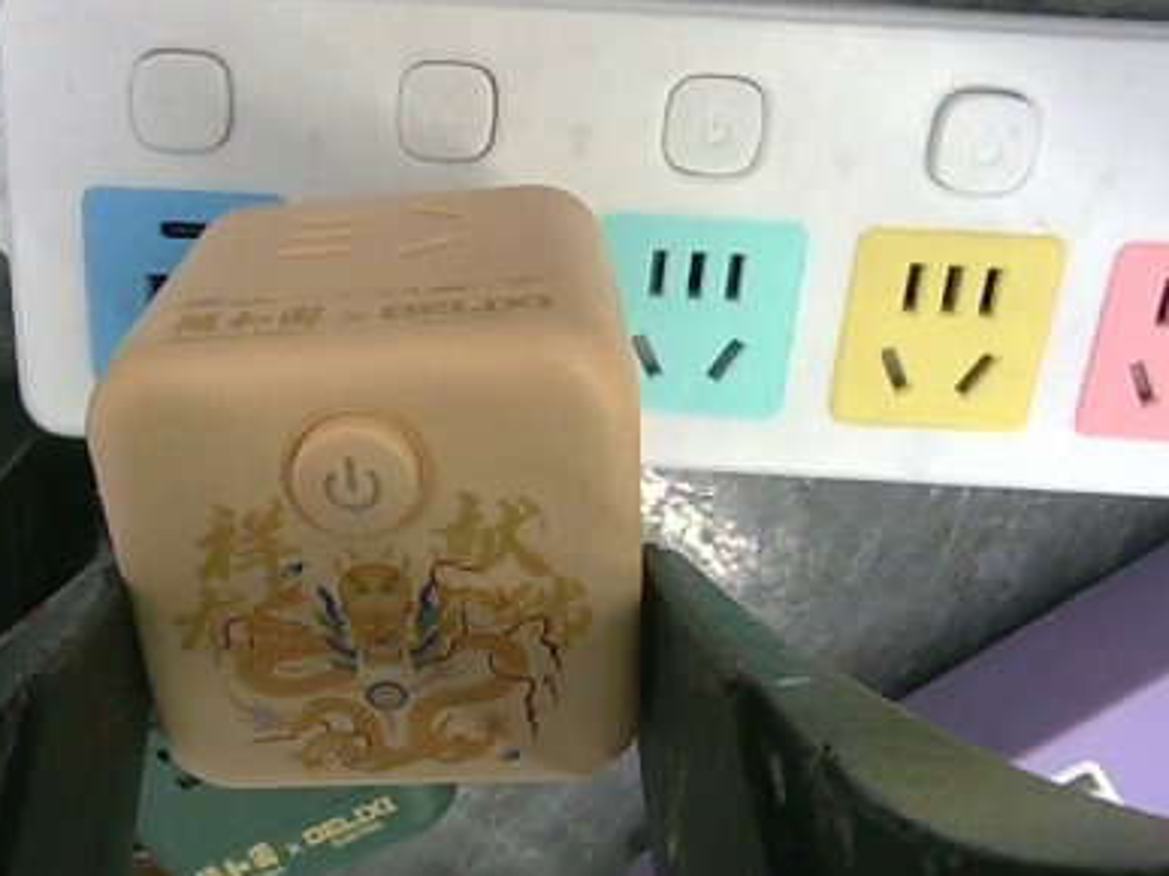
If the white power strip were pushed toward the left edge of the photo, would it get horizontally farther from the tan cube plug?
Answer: No
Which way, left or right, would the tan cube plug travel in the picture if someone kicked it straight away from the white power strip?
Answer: Left
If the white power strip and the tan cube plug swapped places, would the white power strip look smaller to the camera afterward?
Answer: No
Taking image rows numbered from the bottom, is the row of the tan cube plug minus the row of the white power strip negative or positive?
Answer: Negative
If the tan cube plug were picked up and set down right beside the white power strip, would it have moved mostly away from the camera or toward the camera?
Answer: Away from the camera
